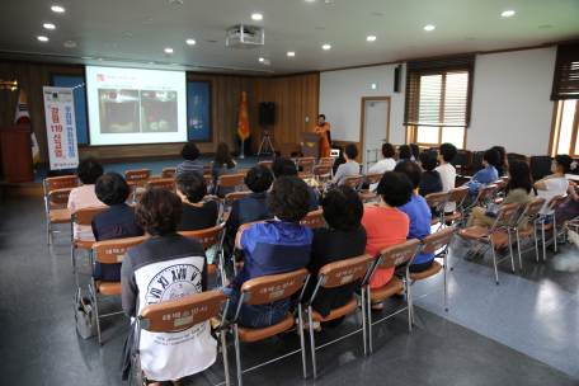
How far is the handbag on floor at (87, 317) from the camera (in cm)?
277.1
